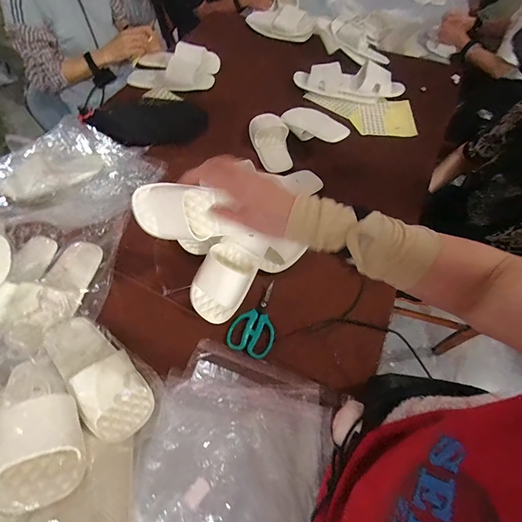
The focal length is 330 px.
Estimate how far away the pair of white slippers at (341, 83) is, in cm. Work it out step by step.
Edge pixels: (299, 88), (402, 84)
Real size across the view ≈ 32.0 cm
Size in pixels = sqrt((402 - 299)^2 + (88 - 84)^2) = 103 px
Distance from the camera = focal length * real size / size in pixels = 330 * 32.0 / 103 = 102.5 cm
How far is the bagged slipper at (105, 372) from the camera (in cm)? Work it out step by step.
Edge pixels: (71, 318), (133, 436)
Real size across the view ≈ 21.7 cm
Size in pixels = sqrt((133 - 71)^2 + (436 - 318)^2) = 133 px
Distance from the camera = focal length * real size / size in pixels = 330 * 21.7 / 133 = 53.8 cm
